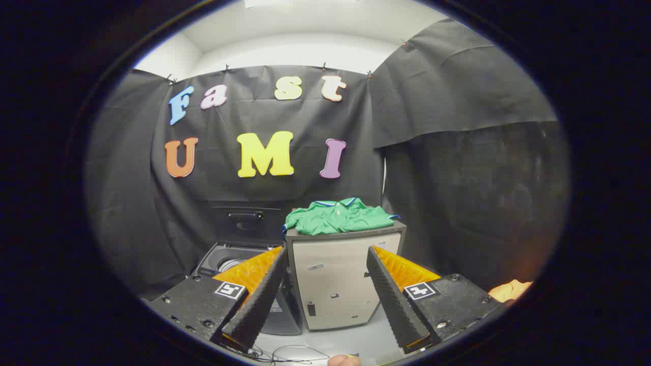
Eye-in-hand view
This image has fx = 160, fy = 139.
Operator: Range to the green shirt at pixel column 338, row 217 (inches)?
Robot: 22.4 in
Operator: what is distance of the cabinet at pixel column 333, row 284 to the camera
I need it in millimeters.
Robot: 448 mm
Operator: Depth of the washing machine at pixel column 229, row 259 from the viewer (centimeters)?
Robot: 61.4 cm
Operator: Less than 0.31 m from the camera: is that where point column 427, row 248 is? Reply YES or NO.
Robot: NO
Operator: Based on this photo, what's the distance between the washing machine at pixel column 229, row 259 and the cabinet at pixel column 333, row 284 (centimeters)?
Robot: 54.2 cm
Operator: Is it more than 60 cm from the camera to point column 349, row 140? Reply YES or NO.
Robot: YES
